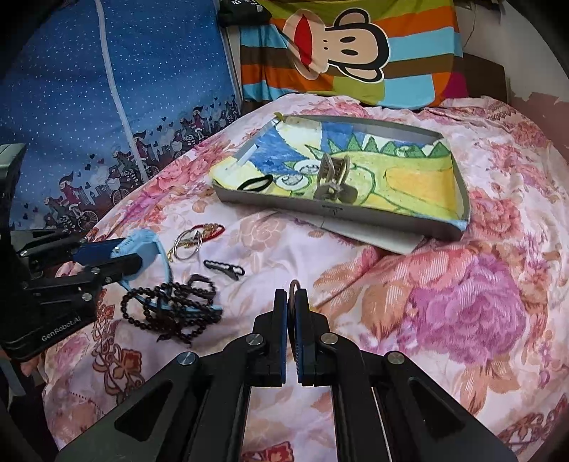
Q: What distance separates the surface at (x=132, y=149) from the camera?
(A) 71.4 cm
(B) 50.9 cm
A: A
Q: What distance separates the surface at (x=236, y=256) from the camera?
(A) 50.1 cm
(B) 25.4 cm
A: B
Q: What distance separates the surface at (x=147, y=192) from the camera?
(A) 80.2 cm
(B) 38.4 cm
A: B
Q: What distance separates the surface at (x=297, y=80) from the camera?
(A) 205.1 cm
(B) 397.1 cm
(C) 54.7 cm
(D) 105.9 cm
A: D
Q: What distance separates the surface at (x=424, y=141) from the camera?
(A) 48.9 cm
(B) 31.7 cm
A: B
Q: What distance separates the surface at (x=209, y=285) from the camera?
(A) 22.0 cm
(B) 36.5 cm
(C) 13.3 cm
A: A
